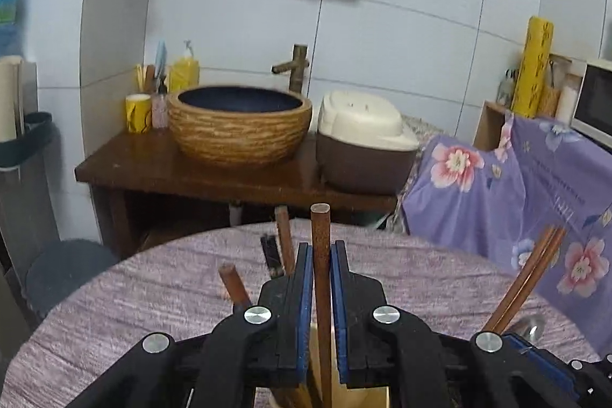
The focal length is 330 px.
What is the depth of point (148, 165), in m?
0.715
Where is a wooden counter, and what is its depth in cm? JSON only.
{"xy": [192, 172], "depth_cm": 72.1}
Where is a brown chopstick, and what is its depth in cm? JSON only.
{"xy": [320, 237], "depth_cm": 12.0}
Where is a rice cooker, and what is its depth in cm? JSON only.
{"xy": [364, 140], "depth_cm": 66.3}
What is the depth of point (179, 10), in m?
0.940
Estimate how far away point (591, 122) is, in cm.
73.9
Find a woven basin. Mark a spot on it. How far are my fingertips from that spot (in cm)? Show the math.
Where the fingertips would meet: pixel (321, 253), depth ~ 13.1 cm
Woven basin: pixel (241, 124), depth ~ 68.3 cm
Ahead = object depth - fingertip depth = 68.3 - 13.1 = 55.2 cm
Right of the fingertips ~ -17.1 cm
Down from the fingertips ~ -12.7 cm
Total distance = sqrt(ahead**2 + right**2 + down**2) = sqrt(55.2**2 + (-17.1)**2 + (-12.7)**2) = 59.2 cm
